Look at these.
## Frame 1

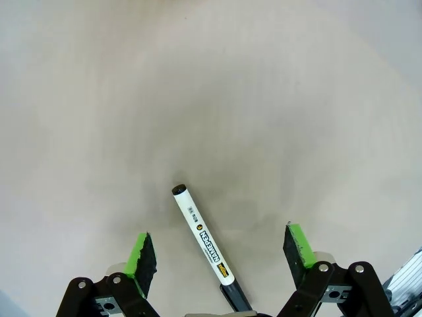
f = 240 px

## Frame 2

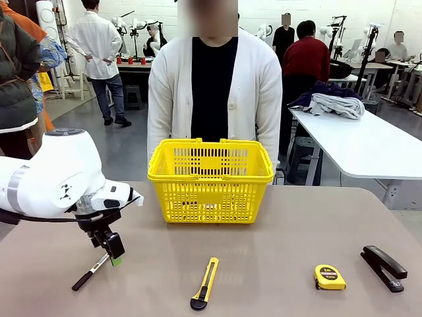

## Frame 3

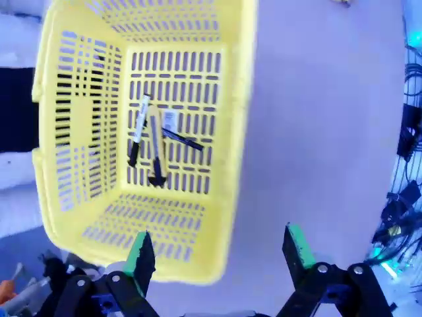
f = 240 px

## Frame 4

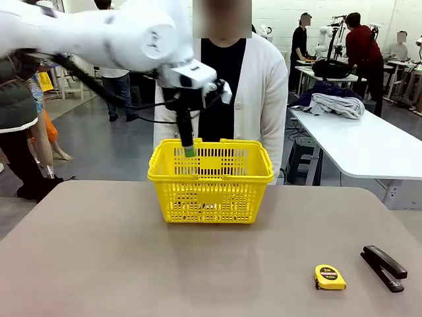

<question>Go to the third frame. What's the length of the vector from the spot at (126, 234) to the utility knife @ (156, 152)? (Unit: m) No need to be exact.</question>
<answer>0.15m.</answer>
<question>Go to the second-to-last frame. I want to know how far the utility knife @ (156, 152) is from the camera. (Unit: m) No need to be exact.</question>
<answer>0.41m.</answer>
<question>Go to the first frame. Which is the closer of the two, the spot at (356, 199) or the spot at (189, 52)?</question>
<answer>The spot at (189, 52).</answer>
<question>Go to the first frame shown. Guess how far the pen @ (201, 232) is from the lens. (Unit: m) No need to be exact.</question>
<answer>0.16m.</answer>
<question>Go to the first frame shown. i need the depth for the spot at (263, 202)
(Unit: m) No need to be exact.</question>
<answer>0.16m.</answer>
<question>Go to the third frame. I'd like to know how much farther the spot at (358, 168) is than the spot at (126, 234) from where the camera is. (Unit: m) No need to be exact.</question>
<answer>0.07m.</answer>
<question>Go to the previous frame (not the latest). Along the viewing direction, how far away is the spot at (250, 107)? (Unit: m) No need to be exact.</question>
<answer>0.39m.</answer>
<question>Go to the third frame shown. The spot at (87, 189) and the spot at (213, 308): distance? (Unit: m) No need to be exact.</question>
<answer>0.39m.</answer>
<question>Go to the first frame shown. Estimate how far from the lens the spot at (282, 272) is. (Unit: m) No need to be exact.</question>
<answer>0.18m.</answer>
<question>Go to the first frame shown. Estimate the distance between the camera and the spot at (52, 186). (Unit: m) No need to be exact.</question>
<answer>0.15m.</answer>
